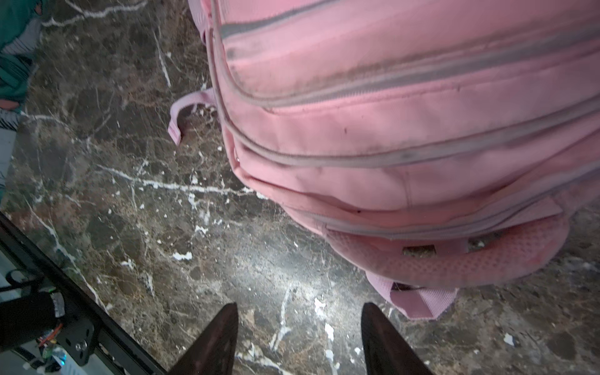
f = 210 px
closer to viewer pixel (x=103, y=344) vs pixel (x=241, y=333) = Pixel (x=241, y=333).
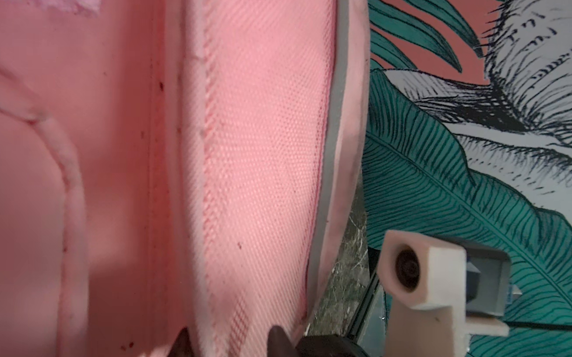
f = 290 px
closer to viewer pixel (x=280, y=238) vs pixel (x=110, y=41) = Pixel (x=110, y=41).
